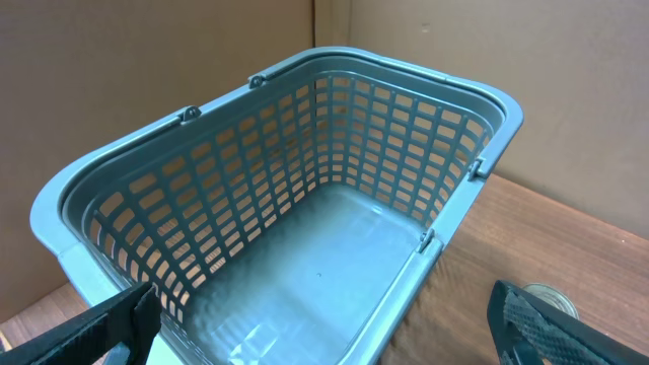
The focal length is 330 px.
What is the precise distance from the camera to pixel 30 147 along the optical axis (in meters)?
0.41

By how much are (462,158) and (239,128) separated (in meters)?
0.30

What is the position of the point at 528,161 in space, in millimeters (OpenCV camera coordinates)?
(413, -44, 661)

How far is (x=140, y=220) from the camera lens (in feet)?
1.15

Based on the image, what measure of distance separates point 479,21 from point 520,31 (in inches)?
2.86

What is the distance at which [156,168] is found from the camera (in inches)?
13.64

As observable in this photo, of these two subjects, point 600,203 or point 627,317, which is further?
point 600,203

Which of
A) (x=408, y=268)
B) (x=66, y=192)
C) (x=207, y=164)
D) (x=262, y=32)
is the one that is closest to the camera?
(x=408, y=268)

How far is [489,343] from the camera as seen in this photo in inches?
17.57

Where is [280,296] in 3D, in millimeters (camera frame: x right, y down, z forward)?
(-64, 162, 469)

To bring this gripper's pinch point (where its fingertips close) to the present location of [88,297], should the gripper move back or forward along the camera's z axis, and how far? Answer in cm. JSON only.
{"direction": "forward", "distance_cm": 10.2}

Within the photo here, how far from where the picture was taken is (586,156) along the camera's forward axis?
1.930 ft

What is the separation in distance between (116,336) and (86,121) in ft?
1.59

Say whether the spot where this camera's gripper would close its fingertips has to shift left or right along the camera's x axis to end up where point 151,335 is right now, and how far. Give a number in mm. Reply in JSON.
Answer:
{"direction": "left", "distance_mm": 48}

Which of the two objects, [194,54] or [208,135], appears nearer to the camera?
[208,135]

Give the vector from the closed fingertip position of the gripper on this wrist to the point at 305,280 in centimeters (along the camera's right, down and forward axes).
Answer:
(-2.8, 11.0, 39.3)

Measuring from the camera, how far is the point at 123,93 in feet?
1.55

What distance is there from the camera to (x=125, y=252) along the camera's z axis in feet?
1.13

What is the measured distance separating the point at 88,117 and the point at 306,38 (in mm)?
442

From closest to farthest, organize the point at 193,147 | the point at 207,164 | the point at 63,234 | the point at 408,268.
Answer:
the point at 408,268 < the point at 63,234 < the point at 193,147 < the point at 207,164

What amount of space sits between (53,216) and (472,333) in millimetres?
499

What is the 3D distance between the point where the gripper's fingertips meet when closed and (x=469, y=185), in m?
0.22

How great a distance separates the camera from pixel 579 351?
62mm

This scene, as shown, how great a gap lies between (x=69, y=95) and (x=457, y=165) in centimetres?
52.4

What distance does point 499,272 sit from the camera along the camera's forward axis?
529 millimetres

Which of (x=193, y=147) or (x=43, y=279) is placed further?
(x=43, y=279)

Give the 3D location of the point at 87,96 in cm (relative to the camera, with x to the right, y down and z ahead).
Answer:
(-32.1, -11.7, 43.9)
